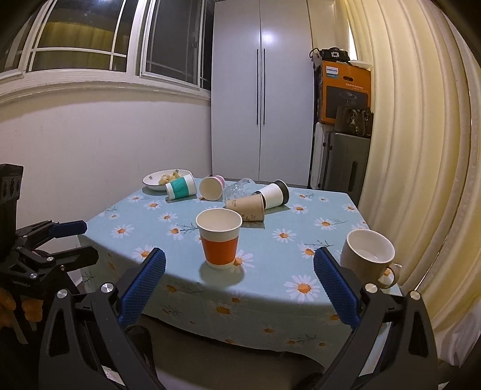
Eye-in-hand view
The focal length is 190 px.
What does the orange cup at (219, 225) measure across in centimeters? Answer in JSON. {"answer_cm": 6.2}
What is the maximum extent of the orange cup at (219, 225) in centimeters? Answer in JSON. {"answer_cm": 10.3}
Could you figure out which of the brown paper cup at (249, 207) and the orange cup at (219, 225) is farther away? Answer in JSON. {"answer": "brown paper cup"}
